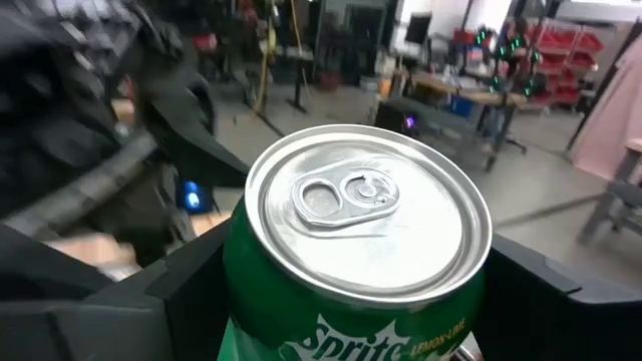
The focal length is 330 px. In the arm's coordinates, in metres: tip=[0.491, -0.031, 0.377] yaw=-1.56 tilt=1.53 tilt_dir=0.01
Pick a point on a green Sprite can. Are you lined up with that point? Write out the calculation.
Green Sprite can: pixel (357, 246)
Where the gripper would land if lowered straight down: (350, 234)
Gap right in the image ≈ -0.004 m
Gap up in the image ≈ -0.035 m
Image right, in the arm's axes = (cos(yaw), sin(yaw)) = (cos(-1.56), sin(-1.56)) = (0.011, -1.000)
Image up, in the arm's axes = (-sin(yaw), cos(yaw)) = (1.000, 0.011)
Move = gap right × image right + gap up × image up = -0.004 × (0.011, -1.000) + (-0.035) × (1.000, 0.011) = (-0.035, 0.004) m
New position = tip + move = (0.491, -0.031) + (-0.035, 0.004) = (0.456, -0.027) m
Length of the move = √((-0.035)² + 0.004²) = 0.035 m
Lined up (within 0.02 m)? 0.035 ≥ 0.02, so no
